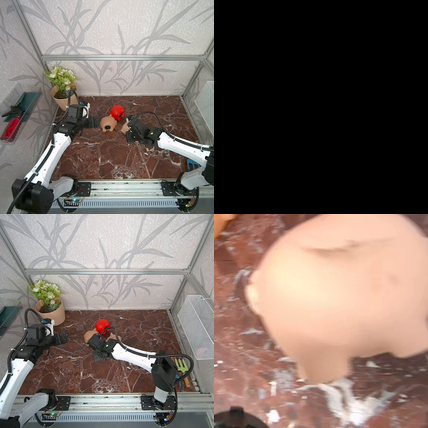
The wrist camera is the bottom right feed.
How far does the camera sit from point [247, 340]?
A. 92.8 centimetres B. 46.2 centimetres C. 23.0 centimetres D. 186.3 centimetres

C.

Can you tell how far point [247, 214] is from the camera?
A. 24.7 centimetres B. 15.9 centimetres

A.

How far back from the lens is point [291, 257]?
A. 27.1 centimetres B. 15.5 centimetres

B.

